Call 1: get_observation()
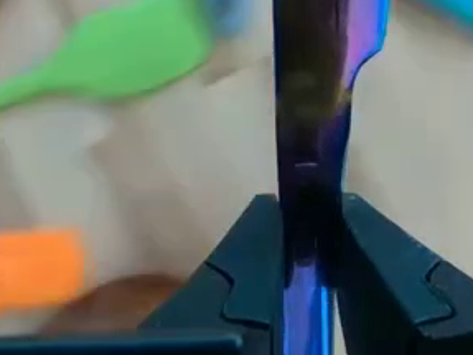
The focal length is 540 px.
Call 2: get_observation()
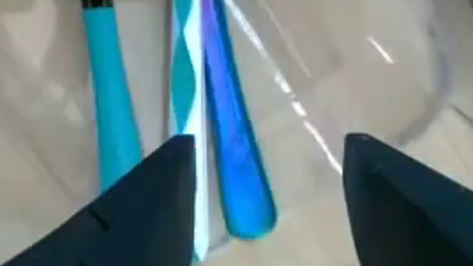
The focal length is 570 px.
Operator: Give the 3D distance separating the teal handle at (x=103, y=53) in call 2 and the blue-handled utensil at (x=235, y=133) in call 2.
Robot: Approximately 54 mm.
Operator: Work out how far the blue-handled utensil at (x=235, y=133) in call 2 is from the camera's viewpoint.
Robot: Approximately 202 mm.
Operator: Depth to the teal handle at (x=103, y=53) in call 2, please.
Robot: Approximately 179 mm.
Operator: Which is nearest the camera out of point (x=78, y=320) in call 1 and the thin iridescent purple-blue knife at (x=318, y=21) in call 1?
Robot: The thin iridescent purple-blue knife at (x=318, y=21) in call 1.
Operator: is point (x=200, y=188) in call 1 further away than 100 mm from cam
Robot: Yes.
